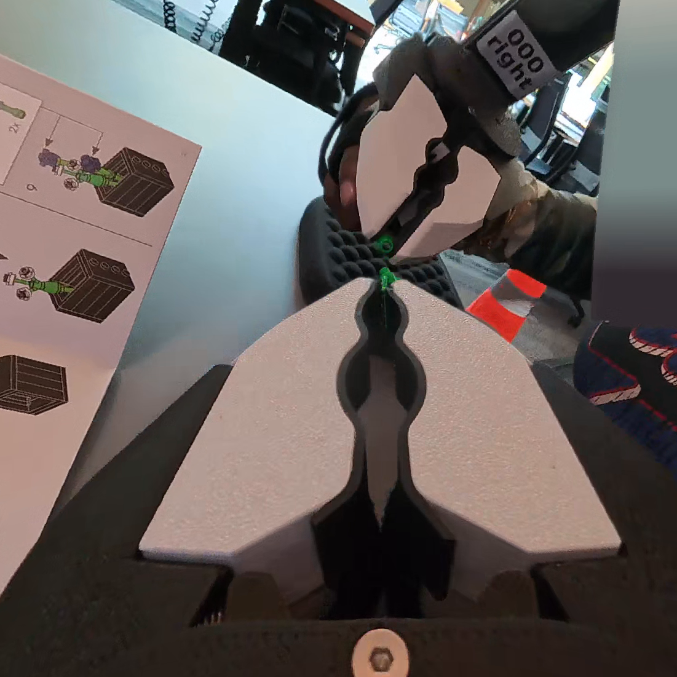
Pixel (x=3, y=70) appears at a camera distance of 19.7 cm.
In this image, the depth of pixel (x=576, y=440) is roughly 7.6 cm.
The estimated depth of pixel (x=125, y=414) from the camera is 20.0 cm.
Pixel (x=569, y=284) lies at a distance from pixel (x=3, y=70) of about 34.6 cm.
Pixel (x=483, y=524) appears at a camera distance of 6.5 cm.
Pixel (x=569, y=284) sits 35.6 cm from the camera.
